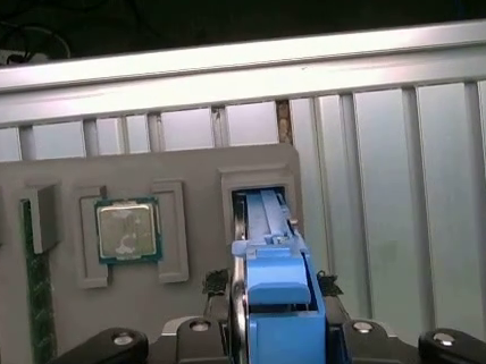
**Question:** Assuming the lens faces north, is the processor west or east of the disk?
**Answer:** west

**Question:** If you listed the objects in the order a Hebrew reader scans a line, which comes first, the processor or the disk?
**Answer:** the disk

